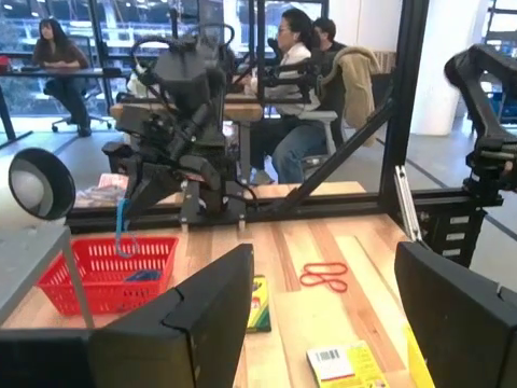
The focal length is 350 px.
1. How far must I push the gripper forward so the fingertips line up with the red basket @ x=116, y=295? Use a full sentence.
In the gripper's forward direction, the gap from the tips to the red basket @ x=116, y=295 measures 0.270 m.
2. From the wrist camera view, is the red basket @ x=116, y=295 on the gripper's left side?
yes
